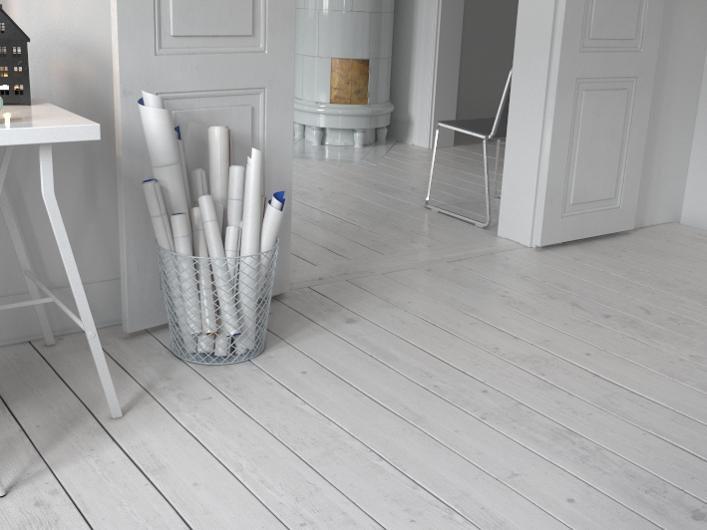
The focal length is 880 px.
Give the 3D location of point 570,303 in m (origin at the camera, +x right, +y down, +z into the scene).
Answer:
(0.82, 0.15, 3.34)

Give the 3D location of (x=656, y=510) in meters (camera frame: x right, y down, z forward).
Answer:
(0.69, 0.56, 2.01)

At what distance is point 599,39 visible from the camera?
3847mm

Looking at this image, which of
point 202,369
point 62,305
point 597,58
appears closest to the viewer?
point 62,305

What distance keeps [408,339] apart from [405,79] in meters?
3.98

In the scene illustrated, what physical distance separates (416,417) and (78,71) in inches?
56.4

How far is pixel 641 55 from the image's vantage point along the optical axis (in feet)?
13.2

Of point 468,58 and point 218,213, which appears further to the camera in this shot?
point 468,58

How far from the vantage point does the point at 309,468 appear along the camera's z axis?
2.12m

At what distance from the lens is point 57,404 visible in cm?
239

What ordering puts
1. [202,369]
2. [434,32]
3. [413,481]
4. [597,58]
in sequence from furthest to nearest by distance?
1. [434,32]
2. [597,58]
3. [202,369]
4. [413,481]

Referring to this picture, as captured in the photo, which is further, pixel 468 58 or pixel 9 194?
pixel 468 58

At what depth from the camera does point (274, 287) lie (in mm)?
3203

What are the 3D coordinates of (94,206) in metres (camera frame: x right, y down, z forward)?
(-0.82, -0.18, 2.81)

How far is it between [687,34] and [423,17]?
2.39m

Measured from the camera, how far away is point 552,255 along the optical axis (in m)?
3.93

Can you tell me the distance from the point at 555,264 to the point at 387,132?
3.25 meters

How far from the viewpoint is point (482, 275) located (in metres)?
3.62

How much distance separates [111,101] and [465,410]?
1.43 m

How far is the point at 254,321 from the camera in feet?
8.97

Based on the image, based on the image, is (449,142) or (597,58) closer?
(597,58)

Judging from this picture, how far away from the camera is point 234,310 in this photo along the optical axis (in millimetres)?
2664

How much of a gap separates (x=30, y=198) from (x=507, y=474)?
1615 millimetres
